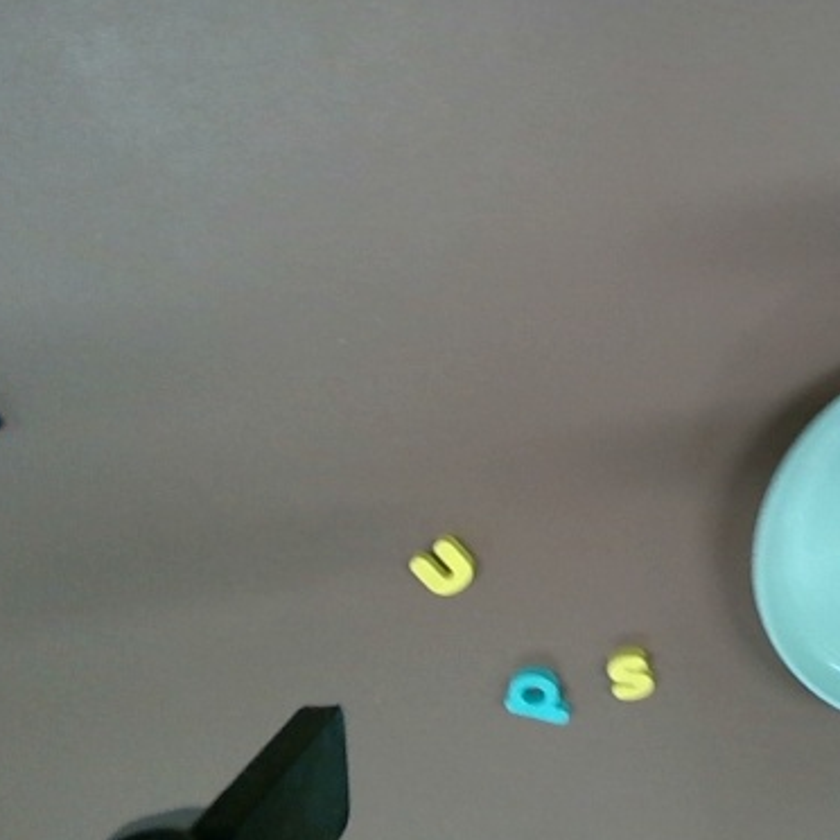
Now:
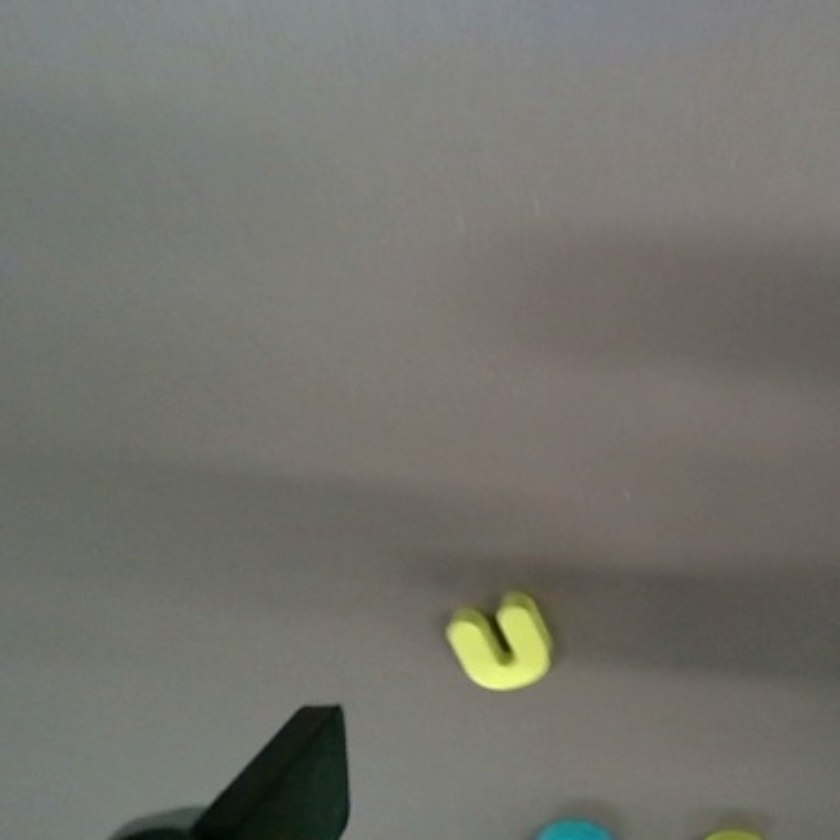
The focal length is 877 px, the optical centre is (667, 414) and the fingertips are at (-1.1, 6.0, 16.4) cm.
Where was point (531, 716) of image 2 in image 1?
[478, 605]
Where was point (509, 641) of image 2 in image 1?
[446, 563]
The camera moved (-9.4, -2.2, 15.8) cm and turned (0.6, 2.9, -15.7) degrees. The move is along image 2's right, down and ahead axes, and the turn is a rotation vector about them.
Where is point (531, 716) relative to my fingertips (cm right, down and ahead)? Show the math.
Match in image 1: (478, 605)
Lens distortion: small
With the camera's turn undone = (478, 605) rotated by (-0.6, -2.9, 15.7) degrees = (384, 552)
Shift in y = 552 - 716 = -164 px
Pixels from centre = 552 - 414 = 138 px
Depth = (focal length * move down - pixels from centre * move ahead) / shift = (877 * (-2.2) - 138 * 15.8) / (-164) = (-1929.4 - 2180.4) / (-164) = -4109.8 / (-164) = 25.1 cm
Right of the camera = (x - centre x) * depth / focal length = (531 - 667) * 25.1 / 877 = -3.9 cm
Down from the camera = (y - centre y) * depth / focal length = (716 - 414) * 25.1 / 877 = 8.6 cm
From the fingertips = (right, down, depth) - fingertips = (-3.9, 8.6, 25.1) - (-1.1, 6.0, 16.4) = (-2.8, 2.6, 8.7) cm
Between the fingers? no
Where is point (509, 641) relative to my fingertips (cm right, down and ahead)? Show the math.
Match in image 1: (446, 563)
Lens distortion: small
With the camera's turn undone = (446, 563) rotated by (-0.6, -2.9, 15.7) degrees = (364, 502)
Shift in x = 364 - 509 = -145 px
Pixels from centre = 364 - 667 = -303 px
Depth = (focal length * move right - pixels from centre * move ahead) / shift = (877 * (-9.4) - (-303) * 15.8) / (-145) = (-8243.8 - (-4787.4)) / (-145) = -3456.4 / (-145) = 23.8 cm
Right of the camera = (x - centre x) * depth / focal length = (509 - 667) * 23.8 / 877 = -4.3 cm
Down from the camera = (y - centre y) * depth / focal length = (641 - 414) * 23.8 / 877 = 6.2 cm
From the fingertips = (right, down, depth) - fingertips = (-4.3, 6.2, 23.8) - (-1.1, 6.0, 16.4) = (-3.2, 0.2, 7.4) cm
Between the fingers? no
